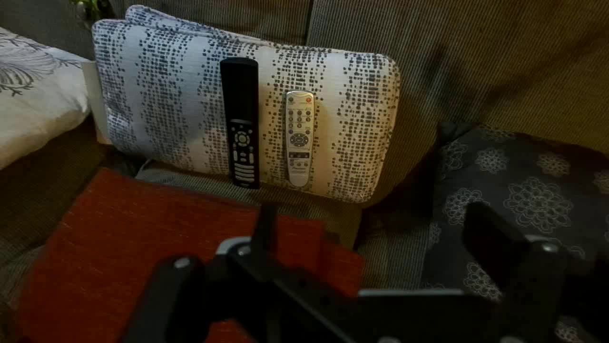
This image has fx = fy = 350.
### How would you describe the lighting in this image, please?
Dim and uneven, with dark shadows.

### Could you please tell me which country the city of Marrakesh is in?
Marrakesh is in Morocco.

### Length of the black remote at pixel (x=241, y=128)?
about 228 mm

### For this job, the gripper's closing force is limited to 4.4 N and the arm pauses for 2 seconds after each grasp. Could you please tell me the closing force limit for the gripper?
The gripper's closing force is limited to 4.4 N.

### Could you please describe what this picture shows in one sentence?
Two remote controls rest against a patterned cushion on a striped, brownish sofa, with a red fabric item and other cushions nearby and a dark gripper in the foreground.

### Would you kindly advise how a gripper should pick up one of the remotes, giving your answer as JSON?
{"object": "black remote", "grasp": "across its narrow sides, near the middle", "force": "gentle", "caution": "avoid pressing the buttons or catching the cushion fabric"}

